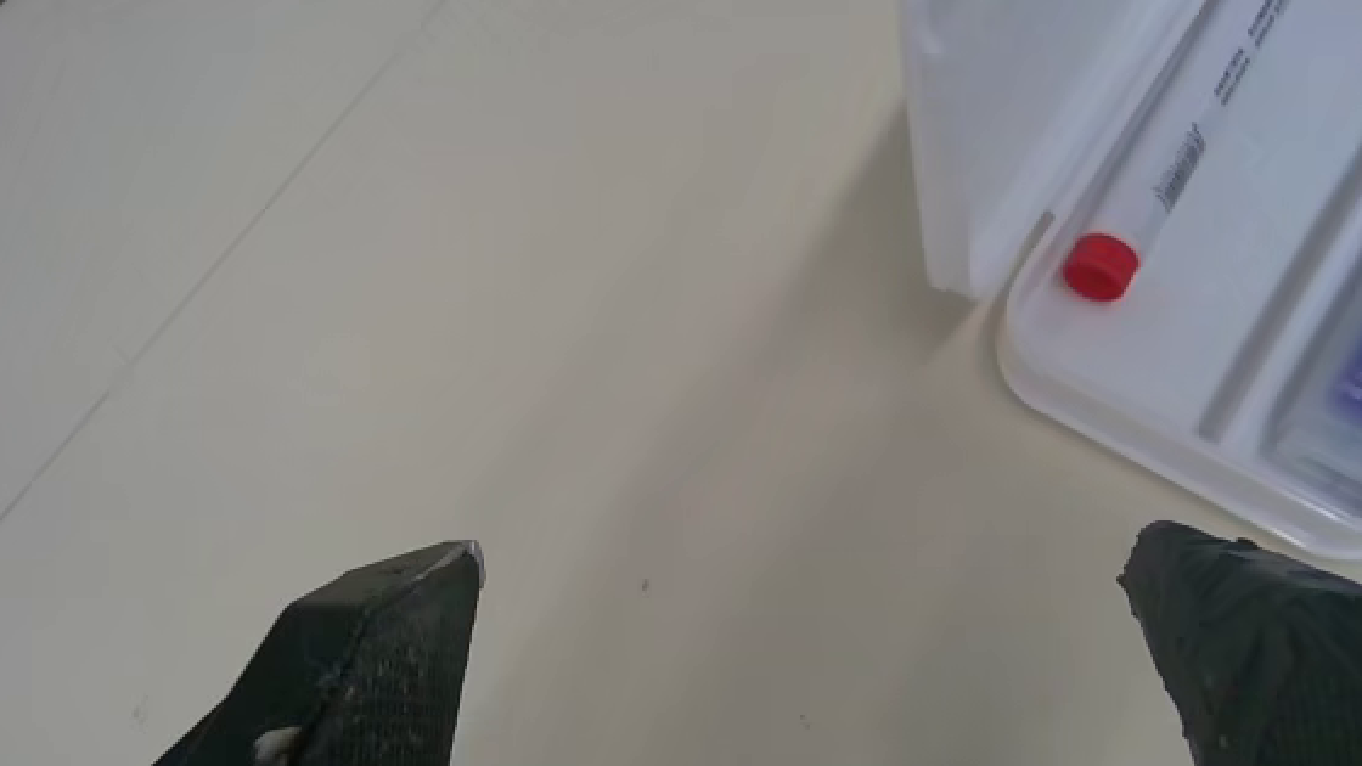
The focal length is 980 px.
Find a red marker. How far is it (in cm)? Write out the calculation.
Pixel: (1173, 142)
Endpoints: (1175, 76), (1228, 106)
Size in the image = sqrt((1228 - 1175)^2 + (106 - 76)^2) = 61 px
Physical size: about 1.3 cm
Distance = focal length * physical size / size in the image = 980 * 1.3 / 61 = 20.9 cm
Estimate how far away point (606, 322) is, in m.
0.227
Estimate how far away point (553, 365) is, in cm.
22.6
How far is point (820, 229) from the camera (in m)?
0.223
